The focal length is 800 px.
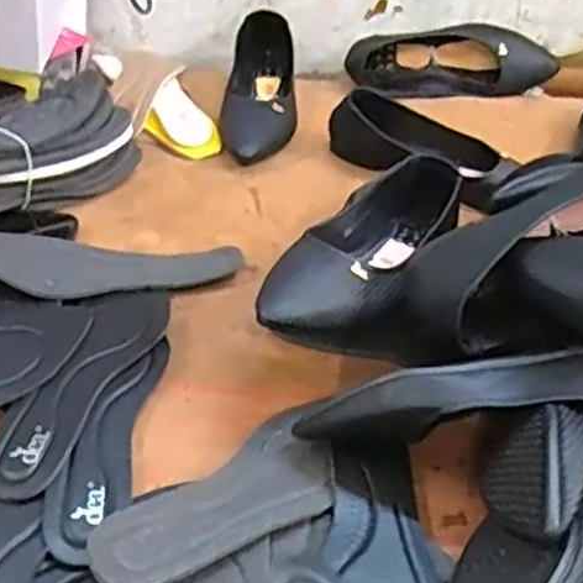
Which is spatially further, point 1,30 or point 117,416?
point 1,30

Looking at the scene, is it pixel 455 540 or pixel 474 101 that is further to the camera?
pixel 474 101

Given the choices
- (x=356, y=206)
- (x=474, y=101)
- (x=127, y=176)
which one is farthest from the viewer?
(x=474, y=101)

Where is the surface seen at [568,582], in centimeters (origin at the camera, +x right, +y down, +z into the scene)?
(14.9, 15.7, 43.3)

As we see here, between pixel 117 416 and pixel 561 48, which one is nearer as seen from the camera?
pixel 117 416

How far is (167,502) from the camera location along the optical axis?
1.661 feet

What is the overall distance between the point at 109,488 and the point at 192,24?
27.55 inches

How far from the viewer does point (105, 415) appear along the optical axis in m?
0.58

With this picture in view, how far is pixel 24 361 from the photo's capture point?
0.60 meters

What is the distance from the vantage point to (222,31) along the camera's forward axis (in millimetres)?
1060

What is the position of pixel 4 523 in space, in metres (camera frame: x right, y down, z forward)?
(-0.185, 0.150, 0.508)

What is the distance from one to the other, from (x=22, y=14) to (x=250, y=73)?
1.203ft

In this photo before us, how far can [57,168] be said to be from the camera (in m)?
0.77

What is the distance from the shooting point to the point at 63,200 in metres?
0.79

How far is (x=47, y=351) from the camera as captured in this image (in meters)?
0.61

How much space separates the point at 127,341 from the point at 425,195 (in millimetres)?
295

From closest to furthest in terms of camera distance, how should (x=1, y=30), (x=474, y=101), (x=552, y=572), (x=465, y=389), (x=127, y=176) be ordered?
(x=552, y=572), (x=465, y=389), (x=1, y=30), (x=127, y=176), (x=474, y=101)

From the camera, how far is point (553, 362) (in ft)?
1.73

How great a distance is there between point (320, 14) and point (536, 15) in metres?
0.27

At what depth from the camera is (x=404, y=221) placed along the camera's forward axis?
722 mm

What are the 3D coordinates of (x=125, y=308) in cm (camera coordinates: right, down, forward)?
(-14.0, 1.4, 67.4)

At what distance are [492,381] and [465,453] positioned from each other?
93 mm

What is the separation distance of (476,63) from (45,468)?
755 mm
